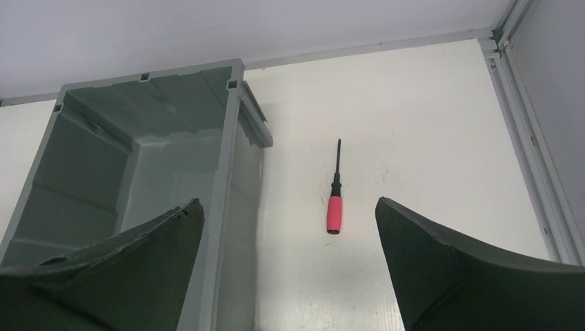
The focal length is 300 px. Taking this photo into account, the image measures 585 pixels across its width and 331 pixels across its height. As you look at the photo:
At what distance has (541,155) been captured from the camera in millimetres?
437

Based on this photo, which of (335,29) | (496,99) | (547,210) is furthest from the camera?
(335,29)

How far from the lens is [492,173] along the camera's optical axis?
434mm

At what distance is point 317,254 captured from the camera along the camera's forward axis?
439mm

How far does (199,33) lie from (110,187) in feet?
1.046

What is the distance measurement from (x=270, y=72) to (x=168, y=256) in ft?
1.747

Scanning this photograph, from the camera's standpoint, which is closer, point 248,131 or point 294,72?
point 248,131

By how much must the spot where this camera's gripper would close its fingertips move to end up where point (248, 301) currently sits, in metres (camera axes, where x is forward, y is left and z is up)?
(0.259, 0.060, -0.165)

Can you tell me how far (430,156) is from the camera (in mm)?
462

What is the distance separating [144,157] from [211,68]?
269 mm

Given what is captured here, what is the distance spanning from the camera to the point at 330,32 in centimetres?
54.9

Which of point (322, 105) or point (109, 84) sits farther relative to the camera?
point (322, 105)

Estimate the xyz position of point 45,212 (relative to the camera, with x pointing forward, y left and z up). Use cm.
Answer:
(39.8, 33.5, -6.0)

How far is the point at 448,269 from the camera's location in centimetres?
8.1

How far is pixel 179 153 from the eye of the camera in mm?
557

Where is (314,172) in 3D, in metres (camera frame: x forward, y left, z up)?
(0.492, -0.036, -0.006)

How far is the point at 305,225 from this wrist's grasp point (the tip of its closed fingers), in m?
0.319

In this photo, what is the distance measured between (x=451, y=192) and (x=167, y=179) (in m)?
0.472

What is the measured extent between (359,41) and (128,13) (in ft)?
1.360

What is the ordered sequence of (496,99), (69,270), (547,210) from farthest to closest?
(496,99) → (547,210) → (69,270)

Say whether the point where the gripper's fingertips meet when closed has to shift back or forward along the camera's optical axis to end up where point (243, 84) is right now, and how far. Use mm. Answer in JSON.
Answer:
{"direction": "forward", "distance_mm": 249}

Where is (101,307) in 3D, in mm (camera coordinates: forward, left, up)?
(70, 46, -33)

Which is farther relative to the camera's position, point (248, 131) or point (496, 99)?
point (496, 99)

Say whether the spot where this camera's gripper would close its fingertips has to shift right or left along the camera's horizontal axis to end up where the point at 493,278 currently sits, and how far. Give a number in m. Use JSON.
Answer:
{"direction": "right", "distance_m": 0.044}

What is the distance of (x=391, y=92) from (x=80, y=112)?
0.511 meters

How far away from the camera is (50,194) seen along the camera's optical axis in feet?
1.335

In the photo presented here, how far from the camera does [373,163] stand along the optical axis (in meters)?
0.477
